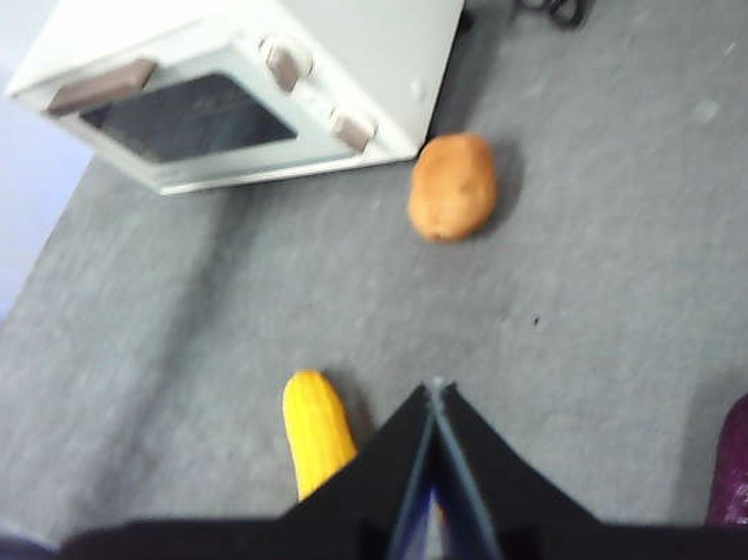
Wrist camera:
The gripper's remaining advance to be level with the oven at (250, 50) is 0.35 meters.
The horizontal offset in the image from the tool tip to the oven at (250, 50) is 0.13 meters left.
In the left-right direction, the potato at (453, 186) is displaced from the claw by 0.01 meters right.
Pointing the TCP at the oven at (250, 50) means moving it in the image up.
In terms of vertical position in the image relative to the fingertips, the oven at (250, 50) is further up.
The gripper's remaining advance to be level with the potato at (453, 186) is 0.32 meters.
